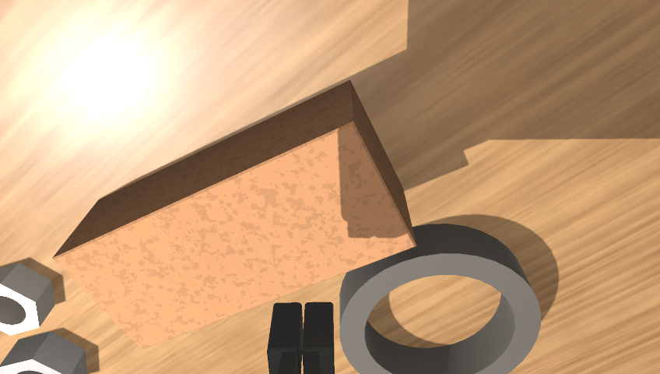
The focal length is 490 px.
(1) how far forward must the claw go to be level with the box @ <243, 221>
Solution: About 39 mm, forward only.
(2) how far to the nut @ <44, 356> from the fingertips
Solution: It measures 195 mm.
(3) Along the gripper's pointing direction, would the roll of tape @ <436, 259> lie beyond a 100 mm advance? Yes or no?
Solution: no
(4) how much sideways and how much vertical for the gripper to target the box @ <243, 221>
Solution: 25 mm to the left and 13 mm up to line up with the box @ <243, 221>.
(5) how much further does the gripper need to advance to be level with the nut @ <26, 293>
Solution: 76 mm in the pointing direction.
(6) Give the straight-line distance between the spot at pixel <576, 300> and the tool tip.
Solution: Around 181 mm, I'd say.
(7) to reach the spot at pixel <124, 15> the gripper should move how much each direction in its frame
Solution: 73 mm to the left, 82 mm up and 84 mm forward in the hand's frame.
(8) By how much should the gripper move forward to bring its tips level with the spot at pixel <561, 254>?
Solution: Estimated 86 mm.
